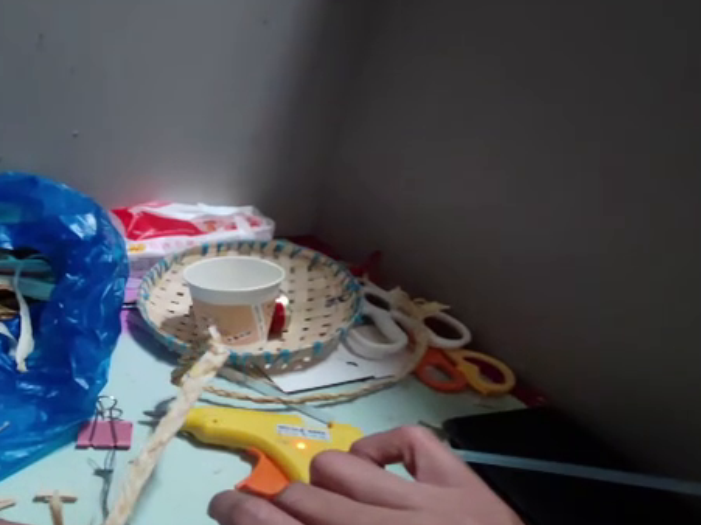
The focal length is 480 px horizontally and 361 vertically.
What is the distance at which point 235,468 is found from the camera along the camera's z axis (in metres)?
0.26

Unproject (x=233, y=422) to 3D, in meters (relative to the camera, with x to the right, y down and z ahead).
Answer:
(-0.060, 0.122, 0.268)

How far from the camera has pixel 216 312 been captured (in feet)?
1.12

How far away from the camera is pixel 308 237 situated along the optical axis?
1.994 ft

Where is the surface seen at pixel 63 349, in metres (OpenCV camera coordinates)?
(-0.164, 0.067, 0.253)

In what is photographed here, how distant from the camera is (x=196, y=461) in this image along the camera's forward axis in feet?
0.84

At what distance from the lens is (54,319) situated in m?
0.26

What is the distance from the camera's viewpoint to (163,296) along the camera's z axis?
15.97 inches

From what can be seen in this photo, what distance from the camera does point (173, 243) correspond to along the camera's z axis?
1.485 feet

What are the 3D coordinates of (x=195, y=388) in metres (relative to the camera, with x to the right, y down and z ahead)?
(-0.055, 0.065, 0.179)

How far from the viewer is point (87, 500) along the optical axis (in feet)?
0.68

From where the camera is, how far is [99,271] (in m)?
0.27
